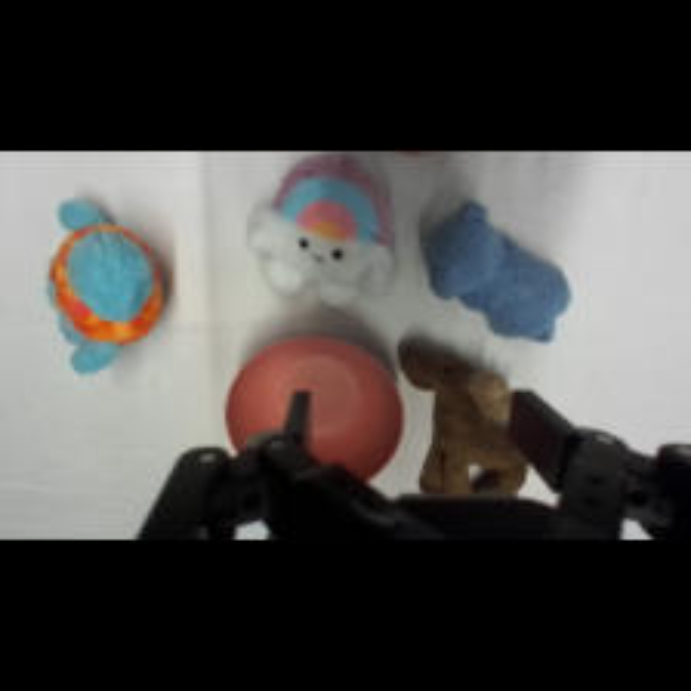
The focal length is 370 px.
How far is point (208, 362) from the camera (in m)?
0.42
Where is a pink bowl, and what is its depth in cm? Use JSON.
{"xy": [356, 405], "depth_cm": 42.0}
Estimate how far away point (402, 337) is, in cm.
40.6
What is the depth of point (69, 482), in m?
0.48
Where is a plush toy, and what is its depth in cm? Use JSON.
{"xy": [103, 285], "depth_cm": 30.0}
